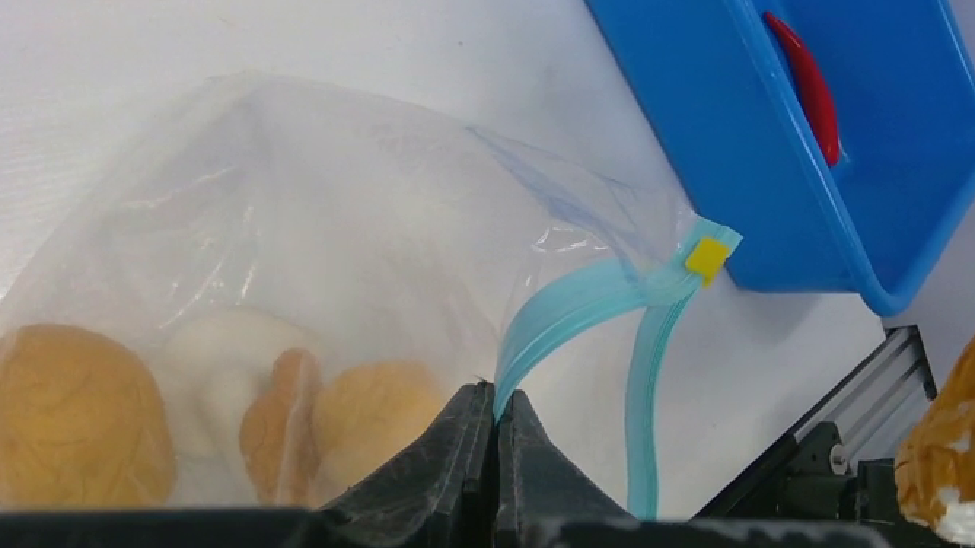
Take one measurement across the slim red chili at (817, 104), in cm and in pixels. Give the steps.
Physical size ≈ 14.2 cm
Edges: (782, 21), (840, 156)
Size in the image = sqrt((840 - 782)^2 + (156 - 21)^2) = 147 px
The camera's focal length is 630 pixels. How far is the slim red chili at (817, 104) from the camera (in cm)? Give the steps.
Depth = focal length * physical size / size in the image = 630 * 14.2 / 147 = 60.9 cm
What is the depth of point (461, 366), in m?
0.381
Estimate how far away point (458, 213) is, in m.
0.392
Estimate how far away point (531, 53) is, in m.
0.444
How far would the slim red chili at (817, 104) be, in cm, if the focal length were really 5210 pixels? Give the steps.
Depth = focal length * physical size / size in the image = 5210 * 14.2 / 147 = 503.3 cm
